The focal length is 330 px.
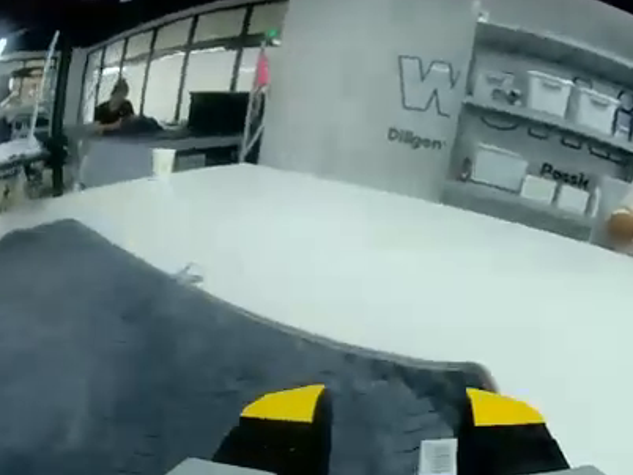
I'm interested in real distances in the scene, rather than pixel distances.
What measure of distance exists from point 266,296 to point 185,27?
4.91 metres

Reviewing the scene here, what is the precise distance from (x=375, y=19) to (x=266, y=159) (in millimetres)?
1593

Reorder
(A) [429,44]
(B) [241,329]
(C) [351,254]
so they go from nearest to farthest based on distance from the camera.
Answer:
(B) [241,329], (C) [351,254], (A) [429,44]

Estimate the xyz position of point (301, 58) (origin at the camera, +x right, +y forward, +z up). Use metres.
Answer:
(-0.195, 2.679, 1.581)

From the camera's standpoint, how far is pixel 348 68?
2.58 metres

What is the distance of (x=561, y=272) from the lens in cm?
52.1

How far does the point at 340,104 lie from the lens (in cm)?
268.7

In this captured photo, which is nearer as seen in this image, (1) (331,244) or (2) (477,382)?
(2) (477,382)

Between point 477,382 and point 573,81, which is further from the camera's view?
point 573,81

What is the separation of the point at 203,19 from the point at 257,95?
221.3 cm

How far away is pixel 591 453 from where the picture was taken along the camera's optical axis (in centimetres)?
15.1

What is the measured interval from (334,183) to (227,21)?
12.265 ft

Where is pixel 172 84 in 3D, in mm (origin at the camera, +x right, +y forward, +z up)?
(-2125, 4044, 2105)

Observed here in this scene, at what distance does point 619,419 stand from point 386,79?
2768 mm

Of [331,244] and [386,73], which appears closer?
[331,244]

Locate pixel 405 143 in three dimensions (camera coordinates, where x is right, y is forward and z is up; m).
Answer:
(0.703, 2.564, 0.766)

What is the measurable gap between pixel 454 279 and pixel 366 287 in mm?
148

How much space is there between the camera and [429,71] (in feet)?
7.67

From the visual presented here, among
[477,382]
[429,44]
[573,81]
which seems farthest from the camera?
[429,44]

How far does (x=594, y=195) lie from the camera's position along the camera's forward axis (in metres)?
1.69

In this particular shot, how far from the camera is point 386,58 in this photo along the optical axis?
2448 mm

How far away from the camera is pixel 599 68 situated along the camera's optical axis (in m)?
1.51

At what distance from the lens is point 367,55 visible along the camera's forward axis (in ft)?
8.20
